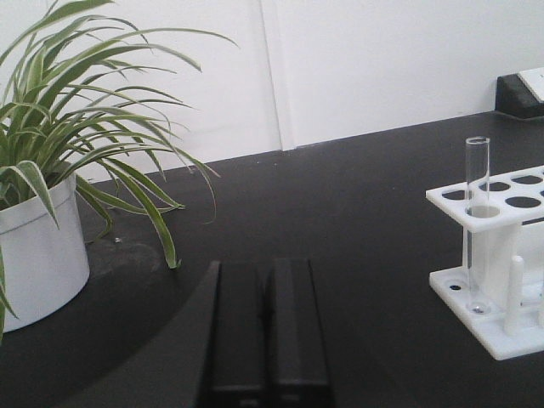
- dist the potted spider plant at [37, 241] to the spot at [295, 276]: 38.0 cm
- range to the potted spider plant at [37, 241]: 40.9 cm
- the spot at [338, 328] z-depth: 8.8 cm
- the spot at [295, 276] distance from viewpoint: 10.5 cm
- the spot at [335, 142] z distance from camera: 83.0 cm
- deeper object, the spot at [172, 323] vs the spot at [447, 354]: The spot at [447, 354]
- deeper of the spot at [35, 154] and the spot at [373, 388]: The spot at [35, 154]
